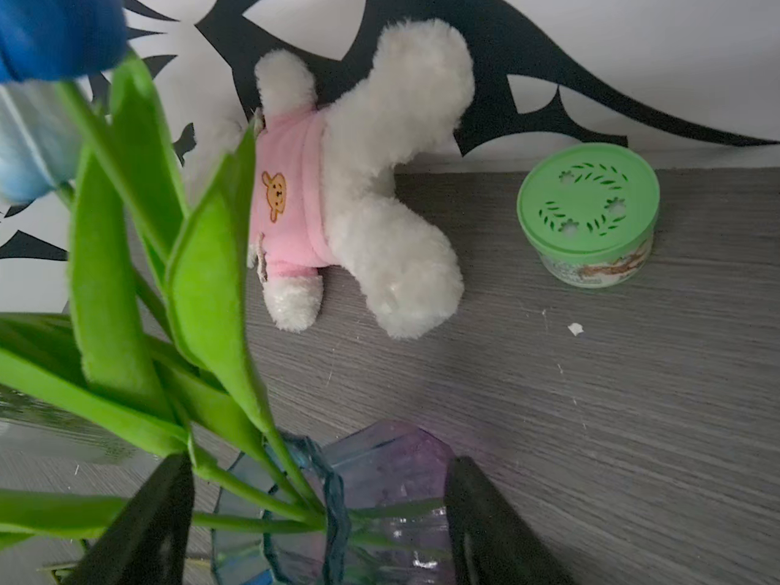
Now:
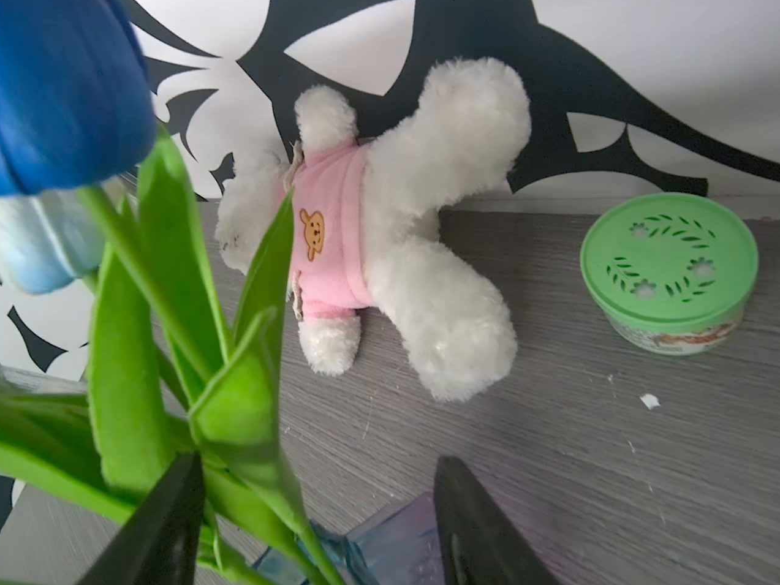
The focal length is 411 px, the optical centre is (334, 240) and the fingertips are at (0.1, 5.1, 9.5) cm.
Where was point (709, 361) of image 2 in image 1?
[624, 290]
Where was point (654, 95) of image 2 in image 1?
[581, 57]
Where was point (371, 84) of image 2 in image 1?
[328, 48]
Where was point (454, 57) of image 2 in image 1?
[404, 18]
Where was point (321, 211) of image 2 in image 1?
[282, 172]
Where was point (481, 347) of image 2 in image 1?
[430, 285]
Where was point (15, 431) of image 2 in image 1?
out of view
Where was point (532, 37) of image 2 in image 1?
[474, 1]
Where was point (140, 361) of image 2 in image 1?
[116, 263]
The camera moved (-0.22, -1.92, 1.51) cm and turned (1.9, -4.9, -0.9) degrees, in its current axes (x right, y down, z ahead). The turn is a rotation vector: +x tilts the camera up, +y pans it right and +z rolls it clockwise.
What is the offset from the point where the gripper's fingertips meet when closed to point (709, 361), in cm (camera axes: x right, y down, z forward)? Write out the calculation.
In image 1: (624, 290)
Lens distortion: small, but non-square pixels can throw off triangulation
Depth ≈ 21.2 cm
Right of the camera ≈ 19.4 cm
Down from the camera ≈ 5.8 cm
Offset = (right, down, depth) − fingertips = (19.4, 5.8, 21.2) − (0.1, 5.1, 9.5) = (19.3, 0.7, 11.7) cm
Would the fingertips close on that exact spot? no
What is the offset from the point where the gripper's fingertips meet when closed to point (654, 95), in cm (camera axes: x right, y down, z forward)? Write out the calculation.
In image 1: (581, 57)
Lens distortion: small, but non-square pixels can throw off triangulation
Depth ≈ 22.0 cm
Right of the camera ≈ 17.2 cm
Down from the camera ≈ -7.2 cm
Offset = (right, down, depth) − fingertips = (17.2, -7.2, 22.0) − (0.1, 5.1, 9.5) = (17.1, -12.3, 12.5) cm
Would the fingertips close on that exact spot? no
